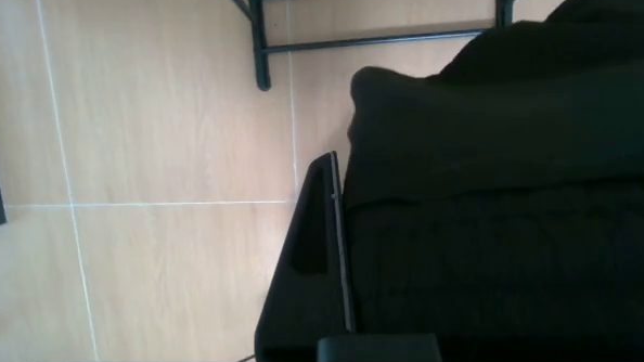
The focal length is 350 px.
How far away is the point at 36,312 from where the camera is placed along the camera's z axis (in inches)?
50.89

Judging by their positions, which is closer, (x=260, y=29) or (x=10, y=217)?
(x=260, y=29)

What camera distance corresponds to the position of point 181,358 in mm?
1288

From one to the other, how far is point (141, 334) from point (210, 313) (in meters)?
0.280

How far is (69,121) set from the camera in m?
1.178

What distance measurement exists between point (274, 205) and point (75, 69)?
2.607ft

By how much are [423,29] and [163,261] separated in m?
1.144

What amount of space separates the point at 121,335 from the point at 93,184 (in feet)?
1.847

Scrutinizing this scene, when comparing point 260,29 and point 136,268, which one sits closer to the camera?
point 260,29

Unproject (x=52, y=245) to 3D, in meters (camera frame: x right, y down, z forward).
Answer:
(-0.959, 0.230, 1.247)

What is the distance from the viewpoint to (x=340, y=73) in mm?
1107

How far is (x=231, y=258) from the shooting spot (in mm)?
1221

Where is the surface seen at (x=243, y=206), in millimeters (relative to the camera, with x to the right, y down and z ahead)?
(-264, 84, 1192)

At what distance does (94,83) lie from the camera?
3.802ft

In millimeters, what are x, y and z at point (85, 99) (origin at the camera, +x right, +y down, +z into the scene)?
(-787, -272, 1166)

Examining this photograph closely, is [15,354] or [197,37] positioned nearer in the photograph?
[197,37]

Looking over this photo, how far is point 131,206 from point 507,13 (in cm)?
132.9

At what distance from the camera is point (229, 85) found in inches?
44.66

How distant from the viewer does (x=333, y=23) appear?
108.1cm

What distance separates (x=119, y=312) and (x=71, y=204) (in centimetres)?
42.5

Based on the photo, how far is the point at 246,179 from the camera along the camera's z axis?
46.34 inches
